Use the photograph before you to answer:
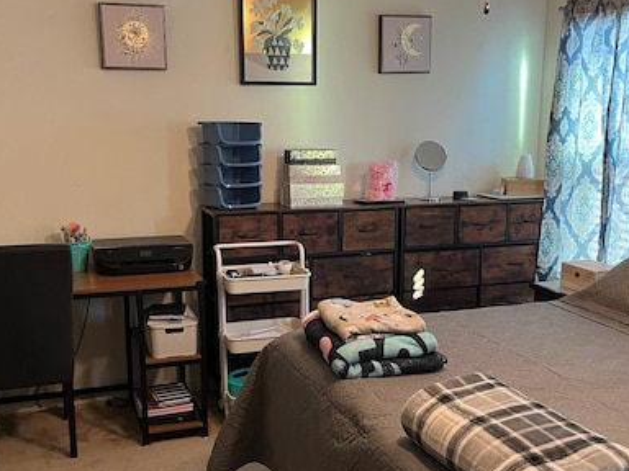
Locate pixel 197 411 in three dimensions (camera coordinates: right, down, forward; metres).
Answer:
(-0.55, 0.83, 3.68)

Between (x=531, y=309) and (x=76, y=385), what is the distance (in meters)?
2.28

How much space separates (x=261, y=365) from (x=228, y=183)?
4.08 feet

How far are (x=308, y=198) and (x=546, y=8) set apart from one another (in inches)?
71.6

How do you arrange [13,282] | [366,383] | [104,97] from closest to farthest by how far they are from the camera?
[366,383]
[13,282]
[104,97]

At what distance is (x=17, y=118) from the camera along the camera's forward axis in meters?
3.67

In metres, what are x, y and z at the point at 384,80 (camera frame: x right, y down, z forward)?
(0.38, -0.83, 4.19)

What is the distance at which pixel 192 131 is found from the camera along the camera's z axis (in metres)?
3.92

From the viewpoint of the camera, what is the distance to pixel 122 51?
3.75 meters

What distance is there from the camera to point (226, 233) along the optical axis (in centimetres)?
370

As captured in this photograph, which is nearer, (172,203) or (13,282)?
(13,282)

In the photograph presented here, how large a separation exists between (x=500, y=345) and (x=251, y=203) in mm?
1608

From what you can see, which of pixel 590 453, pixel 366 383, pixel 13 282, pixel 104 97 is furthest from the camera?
pixel 104 97

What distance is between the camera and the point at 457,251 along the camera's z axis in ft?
13.3

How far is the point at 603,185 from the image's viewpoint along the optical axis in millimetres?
3817

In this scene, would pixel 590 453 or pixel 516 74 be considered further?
pixel 516 74

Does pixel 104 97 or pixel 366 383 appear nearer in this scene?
pixel 366 383

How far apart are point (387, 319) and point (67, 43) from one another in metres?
2.16

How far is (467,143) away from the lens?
4.39 m

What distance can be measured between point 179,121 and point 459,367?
209cm

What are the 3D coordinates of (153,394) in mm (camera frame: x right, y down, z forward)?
(-748, 744, 3633)

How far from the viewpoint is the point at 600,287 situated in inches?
123

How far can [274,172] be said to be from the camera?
4.06 m
